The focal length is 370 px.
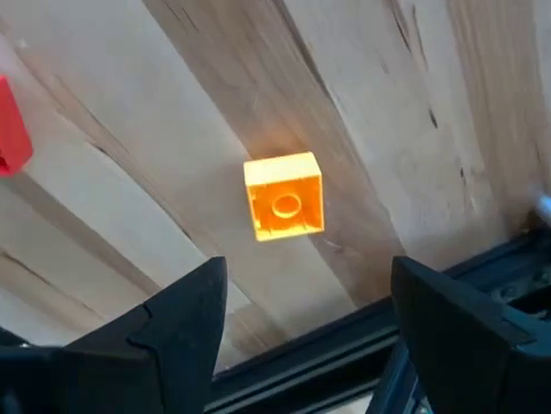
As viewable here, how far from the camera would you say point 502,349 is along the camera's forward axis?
61mm

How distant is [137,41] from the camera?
0.140 m

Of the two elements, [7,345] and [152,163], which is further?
[7,345]

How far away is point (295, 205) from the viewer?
0.541ft

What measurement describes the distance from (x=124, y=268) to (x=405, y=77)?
0.170 metres

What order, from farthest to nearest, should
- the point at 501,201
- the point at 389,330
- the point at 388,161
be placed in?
the point at 389,330 → the point at 501,201 → the point at 388,161

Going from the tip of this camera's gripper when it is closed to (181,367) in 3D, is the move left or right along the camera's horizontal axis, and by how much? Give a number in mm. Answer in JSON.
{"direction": "left", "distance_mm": 29}

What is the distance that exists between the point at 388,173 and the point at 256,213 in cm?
7.2

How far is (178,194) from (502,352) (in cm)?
14.9

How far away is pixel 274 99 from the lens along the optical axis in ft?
0.521

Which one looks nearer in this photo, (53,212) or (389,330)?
(53,212)

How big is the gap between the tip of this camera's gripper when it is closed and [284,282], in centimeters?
11.8

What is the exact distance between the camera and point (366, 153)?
18.0cm

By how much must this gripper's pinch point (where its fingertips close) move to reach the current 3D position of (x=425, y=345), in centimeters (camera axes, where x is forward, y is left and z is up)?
(-2.3, -2.3, -1.3)

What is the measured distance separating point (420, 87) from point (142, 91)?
0.388 ft

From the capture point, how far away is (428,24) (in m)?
0.149

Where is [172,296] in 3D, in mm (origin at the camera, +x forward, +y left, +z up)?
(78, 21, -19)

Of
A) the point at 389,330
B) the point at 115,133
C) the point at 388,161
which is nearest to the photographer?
the point at 115,133

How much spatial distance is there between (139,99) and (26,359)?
0.440 ft

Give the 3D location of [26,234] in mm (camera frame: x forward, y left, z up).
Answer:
(182, 122, -13)

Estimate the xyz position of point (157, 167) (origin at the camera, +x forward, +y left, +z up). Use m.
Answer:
(0.170, 0.054, 0.018)

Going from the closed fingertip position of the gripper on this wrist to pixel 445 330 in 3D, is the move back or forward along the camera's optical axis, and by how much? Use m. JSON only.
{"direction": "back", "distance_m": 0.032}

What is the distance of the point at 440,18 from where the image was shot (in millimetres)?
148

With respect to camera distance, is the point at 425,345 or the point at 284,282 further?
the point at 284,282

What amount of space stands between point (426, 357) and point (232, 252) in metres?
0.134

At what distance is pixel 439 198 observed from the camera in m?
0.201

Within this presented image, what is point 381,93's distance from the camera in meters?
0.163
